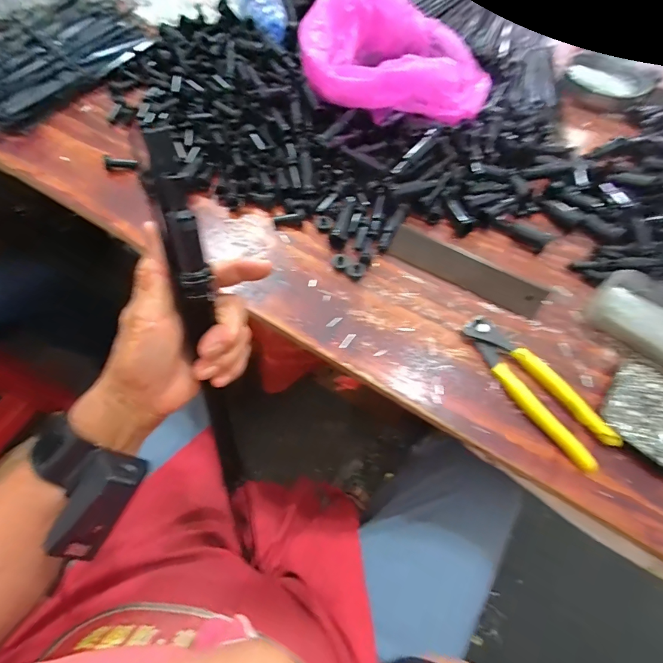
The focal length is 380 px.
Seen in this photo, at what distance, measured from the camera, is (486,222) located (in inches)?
18.44

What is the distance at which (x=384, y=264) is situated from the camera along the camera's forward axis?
16.93 inches

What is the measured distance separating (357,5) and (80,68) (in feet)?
1.271

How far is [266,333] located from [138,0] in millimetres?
697

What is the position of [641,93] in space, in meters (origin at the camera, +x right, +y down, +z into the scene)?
(0.497, -0.381, 0.619)

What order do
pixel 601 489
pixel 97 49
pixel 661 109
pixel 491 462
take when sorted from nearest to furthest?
pixel 601 489, pixel 491 462, pixel 97 49, pixel 661 109

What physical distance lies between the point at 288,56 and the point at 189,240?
1.401 ft

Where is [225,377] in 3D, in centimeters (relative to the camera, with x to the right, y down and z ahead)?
(-8.2, 3.6, 28.7)

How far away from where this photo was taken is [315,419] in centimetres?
106.5

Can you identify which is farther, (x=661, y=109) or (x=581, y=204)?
(x=661, y=109)

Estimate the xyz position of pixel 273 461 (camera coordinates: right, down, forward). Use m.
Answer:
(-0.163, 0.365, 1.038)

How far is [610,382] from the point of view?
382 mm

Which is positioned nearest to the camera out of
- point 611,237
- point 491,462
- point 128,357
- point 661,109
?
point 128,357

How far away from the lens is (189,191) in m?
0.442

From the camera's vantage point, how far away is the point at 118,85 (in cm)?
52.8

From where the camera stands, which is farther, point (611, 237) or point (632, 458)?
point (611, 237)

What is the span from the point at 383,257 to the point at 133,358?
28.8cm

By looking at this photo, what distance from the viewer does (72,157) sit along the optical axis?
1.541 ft

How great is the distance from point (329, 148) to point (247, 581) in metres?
0.505

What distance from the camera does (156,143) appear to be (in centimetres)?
48.0

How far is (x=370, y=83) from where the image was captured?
1.403 ft

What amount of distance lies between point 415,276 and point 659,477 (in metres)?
0.295
